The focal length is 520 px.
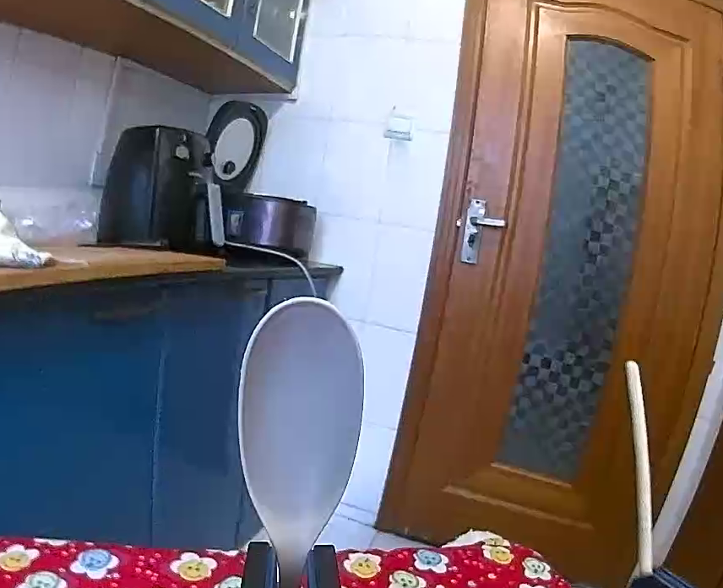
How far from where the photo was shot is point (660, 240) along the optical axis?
1285 mm

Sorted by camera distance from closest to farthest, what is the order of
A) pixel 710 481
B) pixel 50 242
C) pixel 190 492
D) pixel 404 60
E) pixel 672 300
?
pixel 50 242
pixel 190 492
pixel 710 481
pixel 672 300
pixel 404 60

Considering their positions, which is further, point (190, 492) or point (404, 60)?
point (404, 60)

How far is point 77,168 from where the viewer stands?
3.763 feet

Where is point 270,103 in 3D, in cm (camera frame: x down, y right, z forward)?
(-62.2, -26.7, 158.5)

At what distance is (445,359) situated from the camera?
145.5 centimetres

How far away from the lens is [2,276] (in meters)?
0.467

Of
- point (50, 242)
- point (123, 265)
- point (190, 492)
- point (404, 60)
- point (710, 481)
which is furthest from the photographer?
point (404, 60)

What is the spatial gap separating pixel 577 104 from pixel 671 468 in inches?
41.56

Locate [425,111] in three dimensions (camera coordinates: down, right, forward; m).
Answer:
(-0.541, 0.193, 1.461)

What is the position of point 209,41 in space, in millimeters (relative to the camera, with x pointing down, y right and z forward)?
(-624, -330, 1114)

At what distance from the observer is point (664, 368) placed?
1290 millimetres

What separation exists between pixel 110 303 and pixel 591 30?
56.89 inches

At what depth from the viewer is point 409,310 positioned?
150.6cm

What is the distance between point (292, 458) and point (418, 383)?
1.392 meters

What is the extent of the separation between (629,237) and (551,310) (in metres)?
0.311

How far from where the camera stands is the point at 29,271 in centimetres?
50.9

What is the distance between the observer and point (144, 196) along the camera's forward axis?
1.045 m

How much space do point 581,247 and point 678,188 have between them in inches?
14.07

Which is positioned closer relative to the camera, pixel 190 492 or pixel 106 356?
pixel 106 356

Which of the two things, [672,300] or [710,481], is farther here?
[672,300]

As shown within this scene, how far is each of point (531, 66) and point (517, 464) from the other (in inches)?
45.25

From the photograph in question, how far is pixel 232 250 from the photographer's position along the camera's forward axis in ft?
4.267
